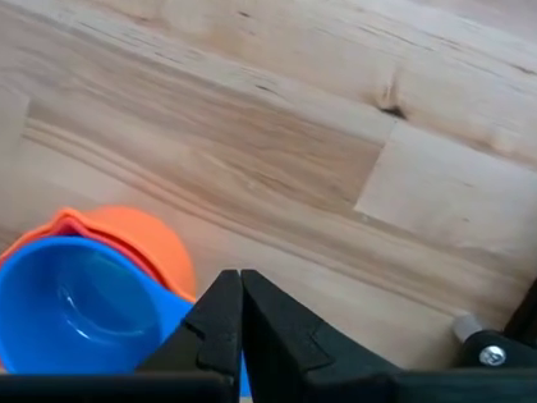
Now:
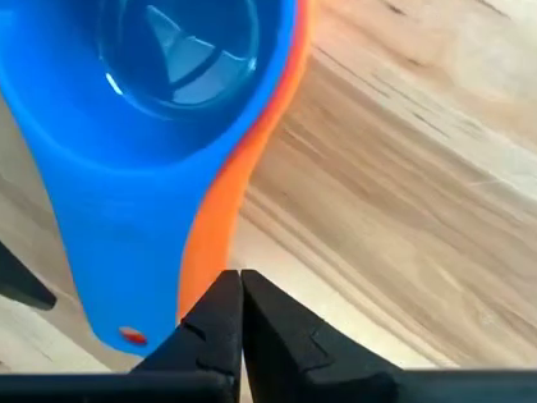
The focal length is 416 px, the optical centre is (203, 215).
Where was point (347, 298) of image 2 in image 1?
[159, 199]
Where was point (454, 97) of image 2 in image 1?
[177, 37]
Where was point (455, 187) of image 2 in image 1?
[198, 96]
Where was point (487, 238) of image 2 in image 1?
[230, 126]
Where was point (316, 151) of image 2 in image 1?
[106, 96]
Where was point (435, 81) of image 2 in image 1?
[162, 29]
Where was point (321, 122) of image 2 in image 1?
[103, 74]
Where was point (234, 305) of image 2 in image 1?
on the gripper
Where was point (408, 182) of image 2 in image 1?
[169, 101]
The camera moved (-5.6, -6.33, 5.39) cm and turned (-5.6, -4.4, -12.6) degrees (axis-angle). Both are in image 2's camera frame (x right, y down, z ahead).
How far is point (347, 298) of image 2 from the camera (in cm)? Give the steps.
In image 1: (159, 199)
Lens distortion: small
With the camera's turn undone = (159, 199) rotated by (5.6, 4.4, 12.6) degrees = (200, 153)
Parallax in x = 200 - 347 = -147 px
Pixels from centre = 200 - 203 = -3 px
Depth = (focal length * move right - pixels from centre * move ahead) / parallax = (416 * (-5.6) - (-3) * 5.39) / (-147) = (-2329.6 - (-16.17)) / (-147) = -2313.43 / (-147) = 15.7 cm
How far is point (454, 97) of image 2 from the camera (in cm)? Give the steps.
In image 1: (177, 37)
Lens distortion: small
With the camera's turn undone = (177, 37) rotated by (5.6, 4.4, 12.6) degrees = (254, -11)
Parallax in x = 254 - 454 = -200 px
Pixels from centre = 254 - 203 = 51 px
Depth = (focal length * move right - pixels from centre * move ahead) / parallax = (416 * (-5.6) - 51 * 5.39) / (-200) = (-2329.6 - 274.89) / (-200) = -2604.49 / (-200) = 13.0 cm
